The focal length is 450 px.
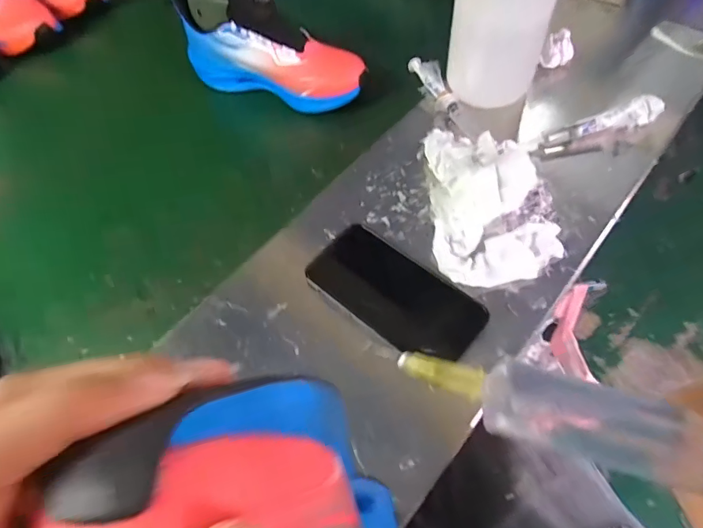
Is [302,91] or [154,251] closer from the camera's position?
[154,251]

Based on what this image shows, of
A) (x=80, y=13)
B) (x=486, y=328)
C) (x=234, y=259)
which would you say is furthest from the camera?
(x=80, y=13)

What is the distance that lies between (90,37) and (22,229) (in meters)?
0.383

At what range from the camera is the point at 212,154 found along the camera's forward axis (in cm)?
57.7

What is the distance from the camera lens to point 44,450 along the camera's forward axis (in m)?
0.094

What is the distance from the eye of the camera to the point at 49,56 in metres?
0.704

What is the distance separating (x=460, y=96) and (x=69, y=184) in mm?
488

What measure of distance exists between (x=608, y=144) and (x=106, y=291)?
531 mm

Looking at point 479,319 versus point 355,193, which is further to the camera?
point 355,193

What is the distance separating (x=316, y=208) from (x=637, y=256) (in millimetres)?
1232

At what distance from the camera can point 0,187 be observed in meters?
0.573

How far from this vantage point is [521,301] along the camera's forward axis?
377mm

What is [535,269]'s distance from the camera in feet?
1.245

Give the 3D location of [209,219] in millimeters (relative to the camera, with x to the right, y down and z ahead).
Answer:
(-153, -47, 490)

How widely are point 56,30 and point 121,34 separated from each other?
0.090m

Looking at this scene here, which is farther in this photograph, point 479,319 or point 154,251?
point 154,251

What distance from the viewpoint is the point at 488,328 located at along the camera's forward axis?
0.364 meters

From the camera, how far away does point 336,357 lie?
364 millimetres

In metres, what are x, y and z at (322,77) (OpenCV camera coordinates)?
(-0.034, -0.220, 0.537)

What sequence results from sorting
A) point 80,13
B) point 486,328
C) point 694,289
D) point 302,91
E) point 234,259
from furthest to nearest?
point 694,289 > point 80,13 > point 302,91 > point 234,259 > point 486,328

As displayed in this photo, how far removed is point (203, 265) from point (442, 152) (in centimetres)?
25.8

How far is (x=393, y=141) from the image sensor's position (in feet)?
1.589

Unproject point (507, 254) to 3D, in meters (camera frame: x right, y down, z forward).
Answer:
(0.134, -0.008, 0.388)
